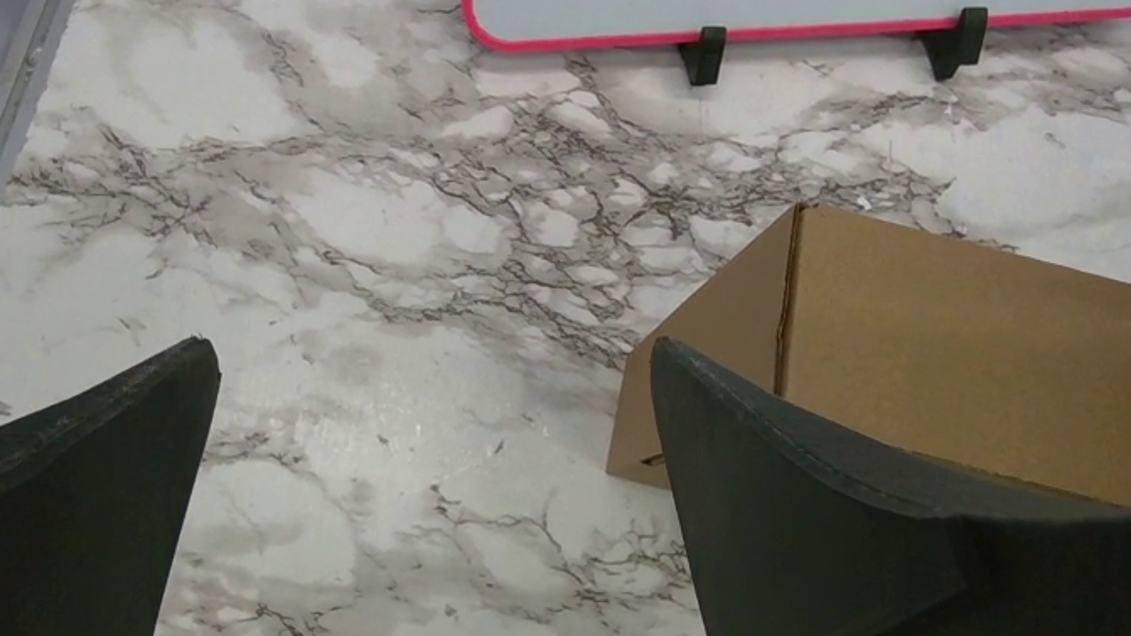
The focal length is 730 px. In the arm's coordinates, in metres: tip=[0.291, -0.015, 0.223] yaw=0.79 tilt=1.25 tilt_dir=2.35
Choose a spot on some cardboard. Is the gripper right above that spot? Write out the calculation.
Cardboard: at (988, 358)
Where the gripper would land: (430, 466)
Offset right in the image: about 0.141 m
Offset up in the image: about 0.007 m
Image right, in the arm's axes = (cos(yaw), sin(yaw)) = (cos(0.79), sin(0.79)) = (0.704, 0.710)
Image up, in the arm's axes = (-sin(yaw), cos(yaw)) = (-0.710, 0.704)
Move = offset right * image right + offset up * image up = 0.141 * (0.704, 0.710) + 0.007 * (-0.710, 0.704) = (0.094, 0.105) m
Goal = tip + move = (0.291, -0.015) + (0.094, 0.105) = (0.385, 0.090) m
Length of the move = sqrt(0.094^2 + 0.105^2) = 0.141 m
Lined up (within 0.02 m)? 0.141 >= 0.02, so no
